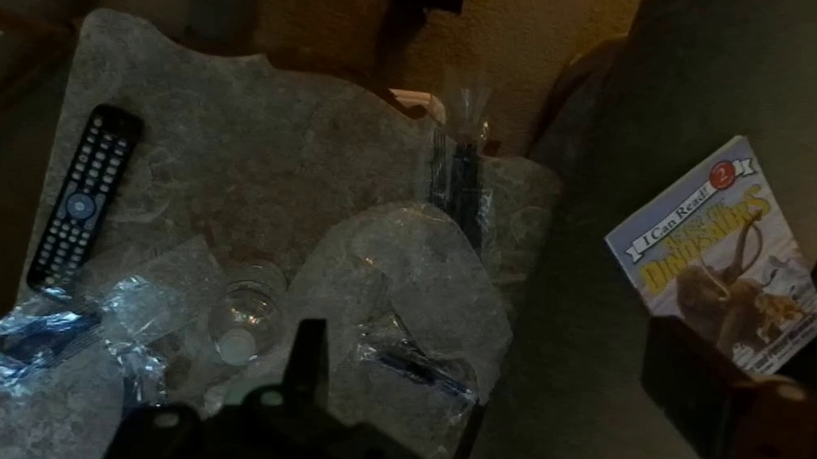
(1) how long the remote is (meters)? A rough figure will do.
Solution: About 0.20 meters.
(2) Report the depth value at the bottle. I need it in meters. A rough figure will do.
Solution: About 0.50 meters.
(3) Guess how far the magazine is from the lens. I need it in meters. A rough figure will do.
Solution: About 0.55 meters.
